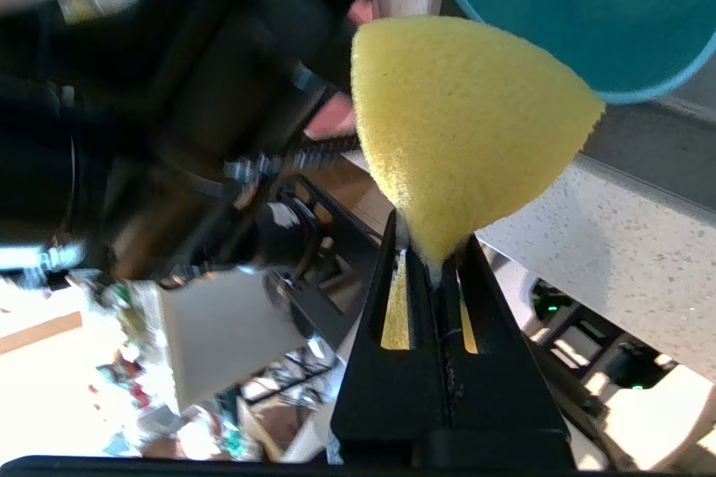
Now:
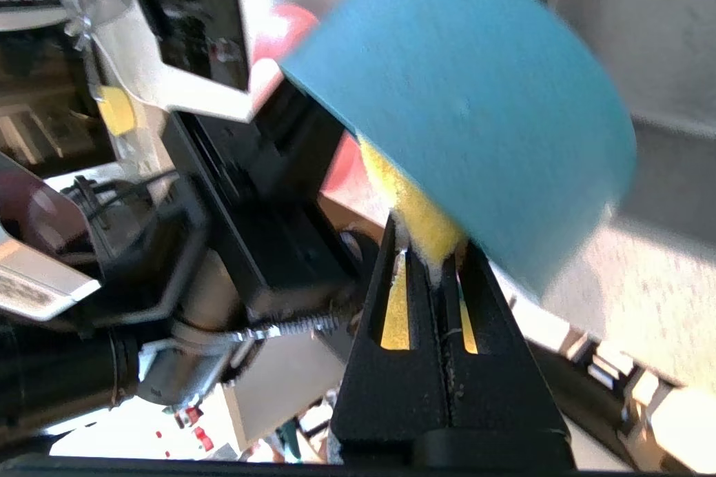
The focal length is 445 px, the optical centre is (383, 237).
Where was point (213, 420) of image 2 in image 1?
[151, 379]
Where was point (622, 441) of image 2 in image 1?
[594, 424]
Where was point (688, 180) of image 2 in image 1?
[705, 160]
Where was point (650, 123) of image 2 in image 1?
[664, 106]
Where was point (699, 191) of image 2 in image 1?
out of view
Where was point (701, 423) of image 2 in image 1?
[639, 421]
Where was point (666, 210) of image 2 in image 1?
[688, 182]
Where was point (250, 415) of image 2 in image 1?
[190, 379]
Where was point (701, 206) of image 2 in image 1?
out of view
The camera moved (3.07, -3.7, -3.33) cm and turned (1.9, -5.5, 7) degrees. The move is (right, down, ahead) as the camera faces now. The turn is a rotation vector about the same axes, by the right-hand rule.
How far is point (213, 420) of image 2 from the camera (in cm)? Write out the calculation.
Match in image 1: (151, 379)
Lens distortion: small
Corrected for the turn = (151, 379) rotated by (-1.9, 5.5, -7) degrees = (219, 413)
Parallax in y = 413 - 420 = -7 px, too small to triangulate
Estimated depth ≈ 165.7 cm
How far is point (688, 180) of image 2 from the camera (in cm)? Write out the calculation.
Match in image 1: (705, 160)
Lens distortion: small
Corrected for the turn = (705, 160) rotated by (-1.9, 5.5, -7) degrees = (760, 126)
Parallax in x = 760 - 688 = 72 px
Pixels from centre = 760 - 383 = 377 px
Depth = (focal length * move right - pixels from centre * move ahead) / parallax = (445 * 3.07 - 377 * (-3.33)) / 72 = (1366.15 - (-1255.41)) / 72 = 2621.56 / 72 = 36.4 cm
